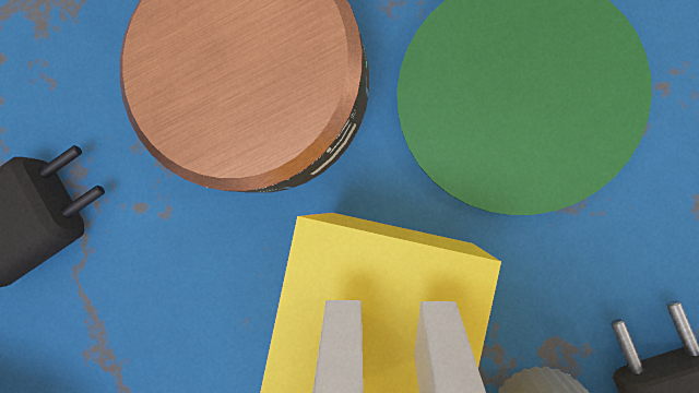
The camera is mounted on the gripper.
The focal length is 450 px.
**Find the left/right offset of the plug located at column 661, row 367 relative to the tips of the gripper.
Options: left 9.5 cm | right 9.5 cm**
right 9.5 cm

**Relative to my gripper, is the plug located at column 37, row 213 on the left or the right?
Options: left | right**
left

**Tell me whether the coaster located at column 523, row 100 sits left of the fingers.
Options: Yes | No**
No

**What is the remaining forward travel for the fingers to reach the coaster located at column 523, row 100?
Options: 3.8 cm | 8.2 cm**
8.2 cm

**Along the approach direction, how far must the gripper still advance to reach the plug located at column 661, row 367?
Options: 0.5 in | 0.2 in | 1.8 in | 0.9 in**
0.9 in

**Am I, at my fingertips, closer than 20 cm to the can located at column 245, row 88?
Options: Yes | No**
Yes

